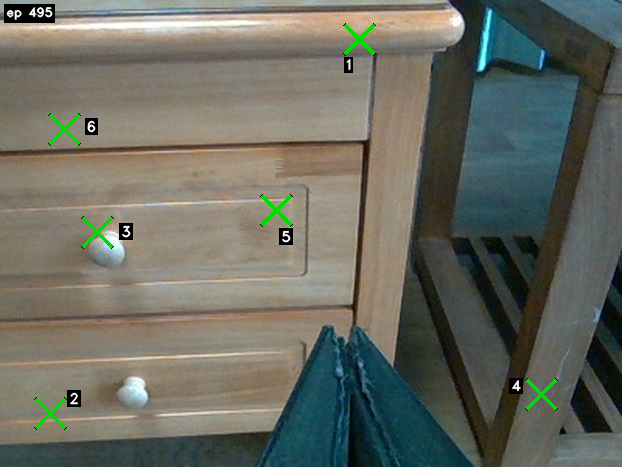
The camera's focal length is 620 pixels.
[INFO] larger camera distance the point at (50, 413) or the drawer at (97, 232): the point at (50, 413)
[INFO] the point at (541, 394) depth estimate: 57.6 cm
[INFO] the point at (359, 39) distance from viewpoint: 38.2 cm
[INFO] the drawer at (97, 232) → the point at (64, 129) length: 8.4 cm
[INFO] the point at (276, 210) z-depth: 45.6 cm
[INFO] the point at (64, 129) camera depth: 40.2 cm
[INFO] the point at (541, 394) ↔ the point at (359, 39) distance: 37.3 cm
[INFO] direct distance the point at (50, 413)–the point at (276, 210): 29.4 cm
